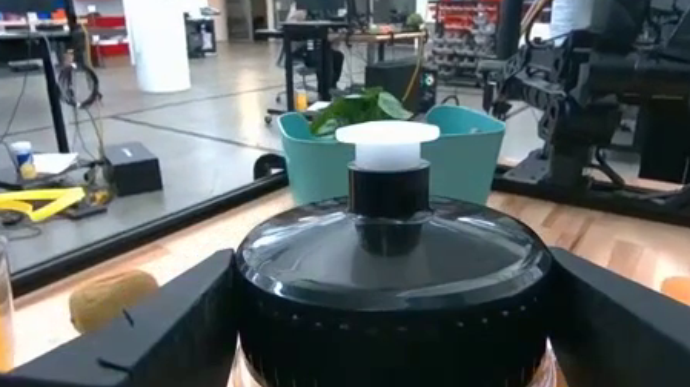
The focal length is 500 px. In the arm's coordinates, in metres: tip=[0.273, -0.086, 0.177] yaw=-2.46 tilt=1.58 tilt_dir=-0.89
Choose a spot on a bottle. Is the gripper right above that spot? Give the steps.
Bottle: pixel (395, 360)
Spot straight below the gripper: (395, 267)
Error right in the picture ≈ -0.003 m
Error up in the picture ≈ -0.034 m
Picture right, in the arm's axes = (cos(yaw), sin(yaw)) = (cos(-2.46), sin(-2.46)) = (-0.777, -0.630)
Picture up, in the arm's axes = (-sin(yaw), cos(yaw)) = (0.630, -0.777)
Move = error right · picture right + error up · picture up = -0.003 · (-0.777, -0.630) + (-0.034) · (0.630, -0.777) = (-0.019, 0.028) m
Goal = tip + move = (0.273, -0.086) + (-0.019, 0.028) = (0.254, -0.058) m
Length of the move = √((-0.019)² + 0.028²) = 0.034 m
Lined up (within 0.02 m)? 0.034 ≥ 0.02, so no
